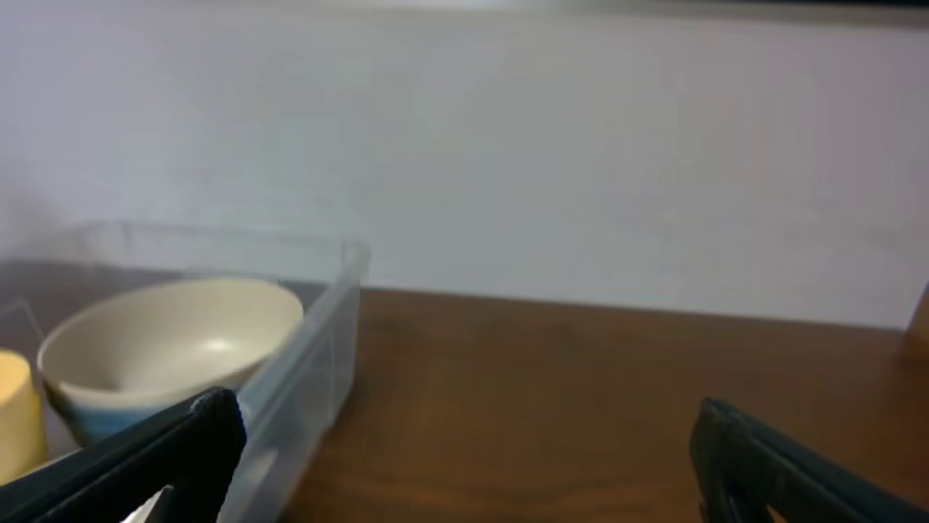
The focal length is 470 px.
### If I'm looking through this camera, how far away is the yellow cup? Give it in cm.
approx. 25.3 cm

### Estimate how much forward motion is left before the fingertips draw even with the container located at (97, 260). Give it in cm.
approx. 29.5 cm

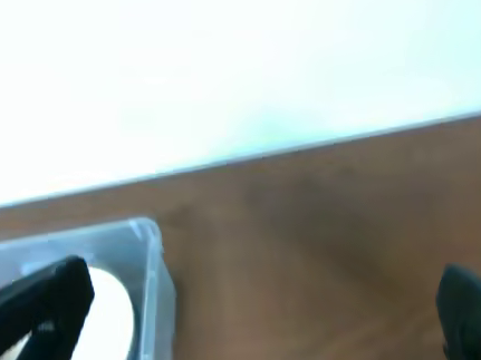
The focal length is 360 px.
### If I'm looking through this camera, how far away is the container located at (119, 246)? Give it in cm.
approx. 44.1 cm

